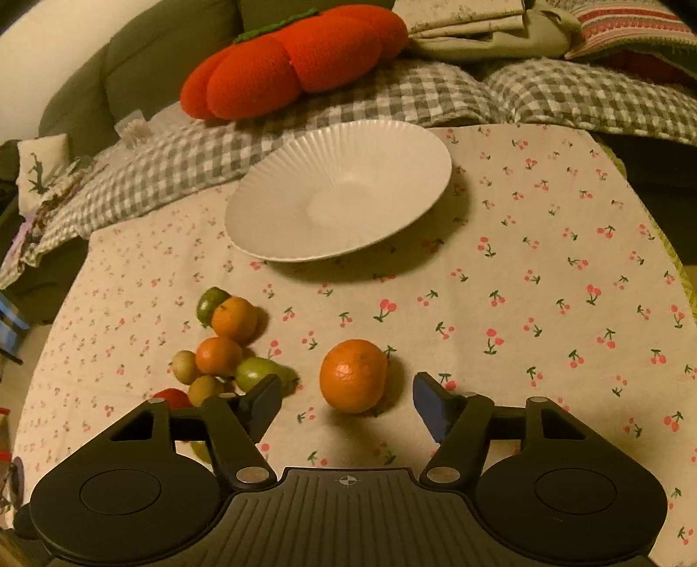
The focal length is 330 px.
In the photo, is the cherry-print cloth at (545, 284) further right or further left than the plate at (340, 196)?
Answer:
right
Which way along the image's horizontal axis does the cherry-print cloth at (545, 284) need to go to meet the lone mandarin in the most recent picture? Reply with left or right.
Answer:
left
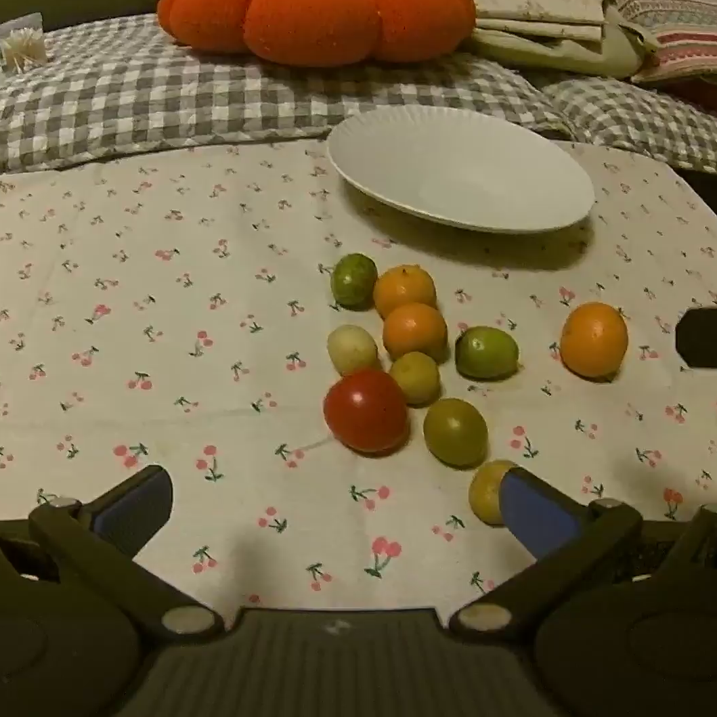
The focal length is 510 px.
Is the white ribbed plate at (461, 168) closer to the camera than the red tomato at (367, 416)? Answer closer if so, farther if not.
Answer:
farther
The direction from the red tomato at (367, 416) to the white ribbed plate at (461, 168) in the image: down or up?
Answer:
up
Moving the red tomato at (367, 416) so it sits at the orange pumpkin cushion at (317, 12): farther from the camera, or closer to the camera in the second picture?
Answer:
farther
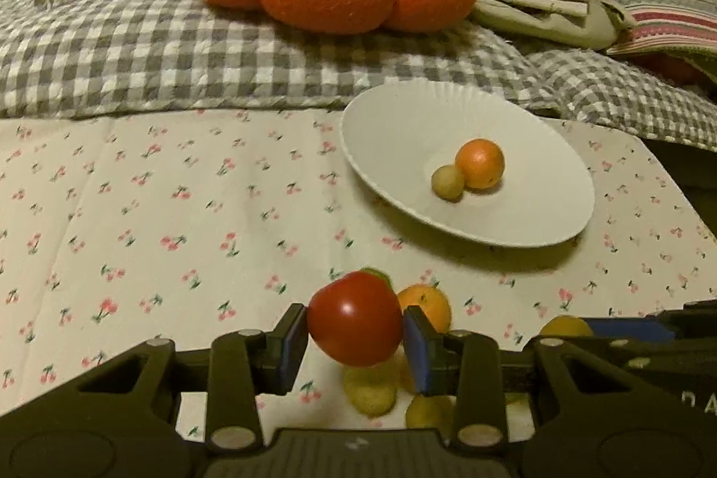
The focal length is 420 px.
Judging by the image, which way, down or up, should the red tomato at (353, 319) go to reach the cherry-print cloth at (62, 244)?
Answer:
up
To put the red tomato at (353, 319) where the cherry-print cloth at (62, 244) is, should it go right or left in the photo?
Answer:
left
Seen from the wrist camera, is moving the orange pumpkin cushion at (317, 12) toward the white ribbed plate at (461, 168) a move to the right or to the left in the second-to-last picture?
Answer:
right
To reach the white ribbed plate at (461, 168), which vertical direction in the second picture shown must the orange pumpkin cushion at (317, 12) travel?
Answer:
down
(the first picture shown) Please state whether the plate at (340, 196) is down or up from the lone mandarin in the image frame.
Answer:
up
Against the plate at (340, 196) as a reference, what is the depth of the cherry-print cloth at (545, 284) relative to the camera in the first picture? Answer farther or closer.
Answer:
closer
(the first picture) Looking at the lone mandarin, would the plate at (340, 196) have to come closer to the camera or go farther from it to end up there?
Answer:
closer
